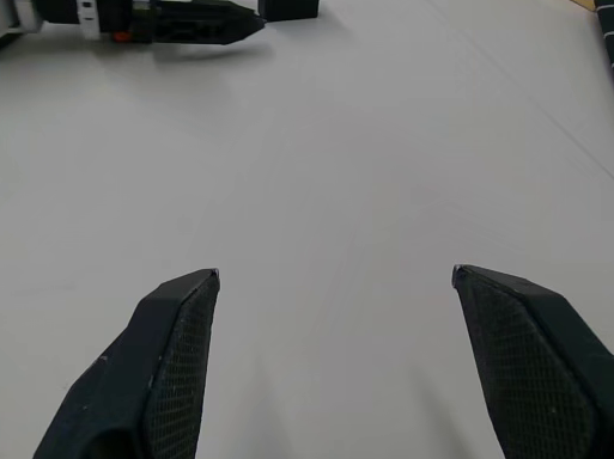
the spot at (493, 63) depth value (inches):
14
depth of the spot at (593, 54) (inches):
15
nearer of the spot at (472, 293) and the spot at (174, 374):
spot at (174, 374)
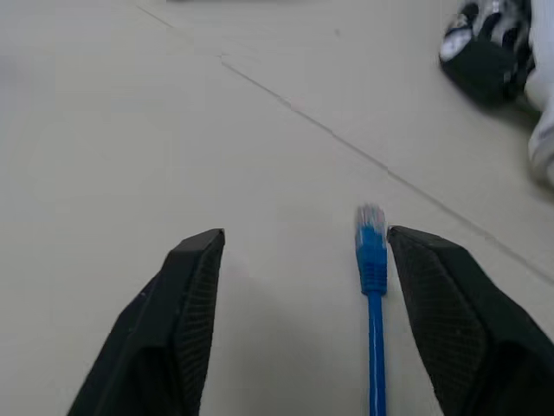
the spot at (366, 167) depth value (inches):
8
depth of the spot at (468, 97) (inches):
10
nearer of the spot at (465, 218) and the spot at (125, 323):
spot at (125, 323)
